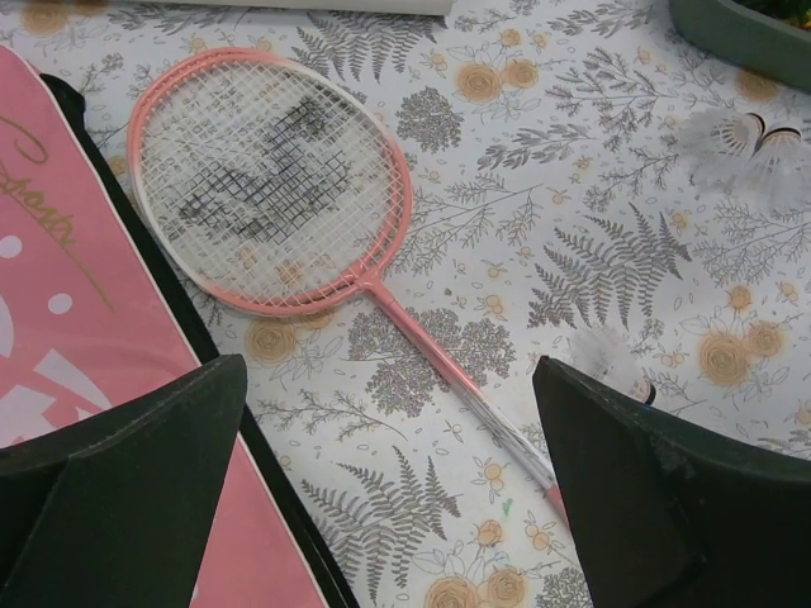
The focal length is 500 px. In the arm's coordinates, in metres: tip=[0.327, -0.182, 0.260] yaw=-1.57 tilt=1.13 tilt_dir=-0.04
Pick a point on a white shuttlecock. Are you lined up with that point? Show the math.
White shuttlecock: at (719, 139)
Going straight down, the gripper lands at: (367, 408)
Offset right in the picture ≈ 0.309 m
Offset up in the picture ≈ 0.240 m
Picture right, in the arm's axes = (cos(yaw), sin(yaw)) = (cos(-1.57), sin(-1.57)) = (0.001, -1.000)
Picture up, in the arm's axes = (-sin(yaw), cos(yaw)) = (1.000, 0.001)
Move = offset right × picture right + offset up × picture up = 0.309 × (0.001, -1.000) + 0.240 × (1.000, 0.001) = (0.240, -0.309) m
Goal = tip + move = (0.327, -0.182) + (0.240, -0.309) = (0.567, -0.491) m
Distance to move = √(0.240² + (-0.309)²) = 0.391 m
Lined up (within 0.02 m)? 0.391 ≥ 0.02, so no
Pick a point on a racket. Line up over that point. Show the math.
Racket: at (271, 186)
Going straight down, the gripper lands at: (367, 408)
Offset right in the picture ≈ -0.084 m
Offset up in the picture ≈ 0.179 m
Picture right, in the arm's axes = (cos(yaw), sin(yaw)) = (cos(-1.57), sin(-1.57)) = (0.001, -1.000)
Picture up, in the arm's axes = (-sin(yaw), cos(yaw)) = (1.000, 0.001)
Move = offset right × picture right + offset up × picture up = -0.084 × (0.001, -1.000) + 0.179 × (1.000, 0.001) = (0.179, 0.084) m
Goal = tip + move = (0.327, -0.182) + (0.179, 0.084) = (0.506, -0.098) m
Distance to move = √(0.179² + 0.084²) = 0.198 m
Lined up already (within 0.02 m)? 0.198 ≥ 0.02, so no
